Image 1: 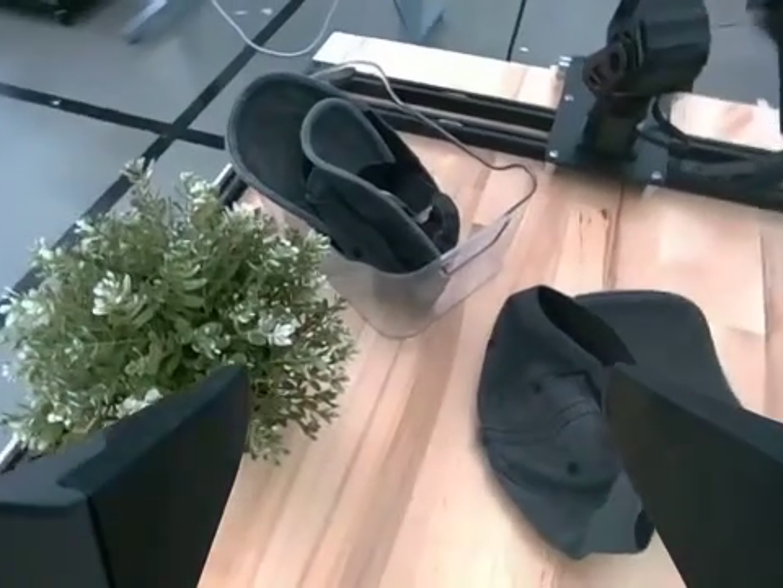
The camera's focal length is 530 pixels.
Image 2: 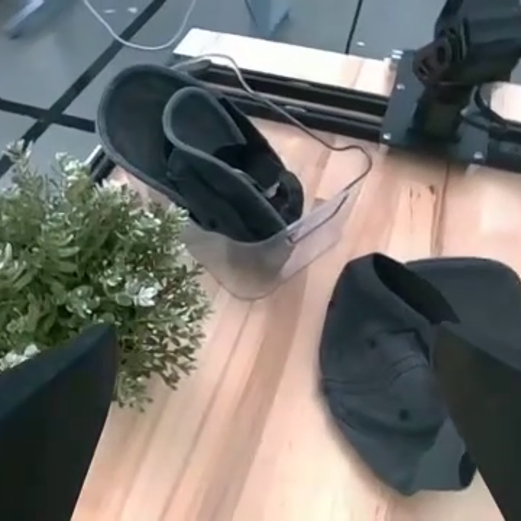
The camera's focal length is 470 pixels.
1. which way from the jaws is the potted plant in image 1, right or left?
Left
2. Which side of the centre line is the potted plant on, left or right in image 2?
Left
